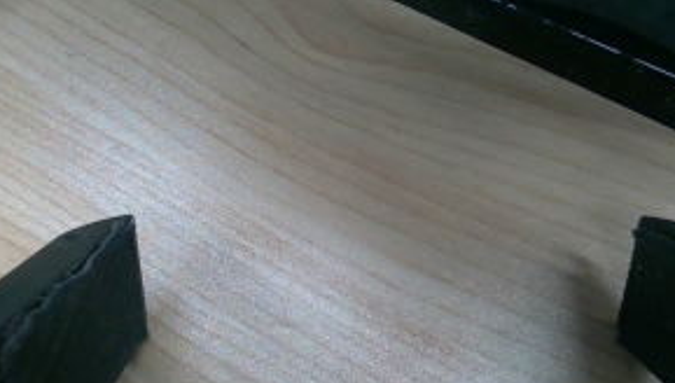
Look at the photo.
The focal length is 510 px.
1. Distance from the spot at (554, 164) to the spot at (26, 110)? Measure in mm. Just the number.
127
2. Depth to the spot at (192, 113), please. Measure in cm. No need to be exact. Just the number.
12
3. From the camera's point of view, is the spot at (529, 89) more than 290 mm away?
no
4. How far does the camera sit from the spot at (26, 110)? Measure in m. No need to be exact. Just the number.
0.12
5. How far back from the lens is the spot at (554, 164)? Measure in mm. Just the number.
115
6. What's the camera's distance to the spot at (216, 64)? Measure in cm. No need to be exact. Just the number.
13
